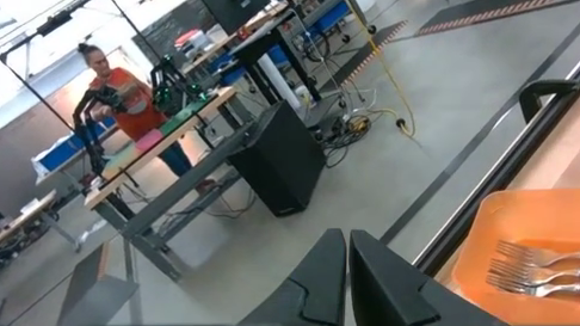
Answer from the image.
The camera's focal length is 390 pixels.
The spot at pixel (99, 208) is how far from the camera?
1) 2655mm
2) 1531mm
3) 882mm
1)
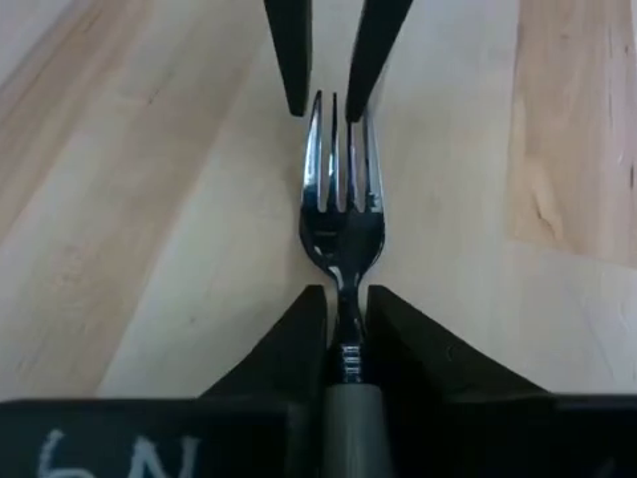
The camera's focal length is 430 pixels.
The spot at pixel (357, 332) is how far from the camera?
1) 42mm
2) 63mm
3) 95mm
3)
